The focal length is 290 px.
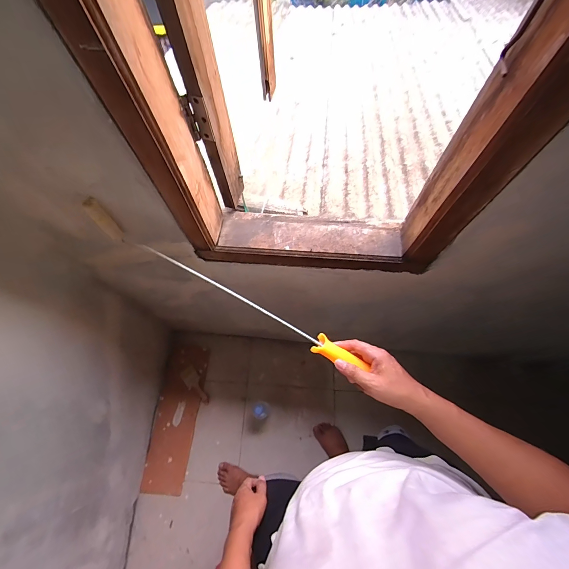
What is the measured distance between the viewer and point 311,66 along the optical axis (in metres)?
1.71

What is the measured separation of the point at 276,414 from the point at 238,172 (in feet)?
3.49

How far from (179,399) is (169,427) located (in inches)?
4.79

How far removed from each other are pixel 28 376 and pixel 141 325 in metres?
0.49

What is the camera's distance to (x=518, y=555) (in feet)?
0.68

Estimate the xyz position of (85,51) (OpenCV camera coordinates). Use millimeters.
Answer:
(-185, -216, 273)

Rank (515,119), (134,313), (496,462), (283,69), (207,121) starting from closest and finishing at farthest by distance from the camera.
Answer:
(515,119), (496,462), (207,121), (134,313), (283,69)

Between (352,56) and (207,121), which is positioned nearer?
(207,121)

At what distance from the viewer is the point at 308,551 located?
0.29 metres

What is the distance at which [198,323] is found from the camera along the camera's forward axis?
1363mm

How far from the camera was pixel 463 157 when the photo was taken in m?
0.39

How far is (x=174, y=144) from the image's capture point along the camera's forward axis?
392mm

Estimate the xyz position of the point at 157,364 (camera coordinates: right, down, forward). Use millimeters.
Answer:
(-558, 351, 1286)

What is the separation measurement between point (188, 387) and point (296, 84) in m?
1.59

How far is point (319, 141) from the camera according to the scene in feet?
4.06

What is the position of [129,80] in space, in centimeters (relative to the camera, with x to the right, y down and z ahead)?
(-15.8, -20.8, 30.0)

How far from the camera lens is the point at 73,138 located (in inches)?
15.03

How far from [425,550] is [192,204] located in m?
0.50

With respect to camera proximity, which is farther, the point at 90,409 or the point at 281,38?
the point at 281,38

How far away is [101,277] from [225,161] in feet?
1.93

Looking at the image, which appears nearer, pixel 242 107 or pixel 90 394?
pixel 90 394

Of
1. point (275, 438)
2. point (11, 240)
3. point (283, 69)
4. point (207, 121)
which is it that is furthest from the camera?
point (283, 69)

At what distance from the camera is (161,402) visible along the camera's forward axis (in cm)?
130.7
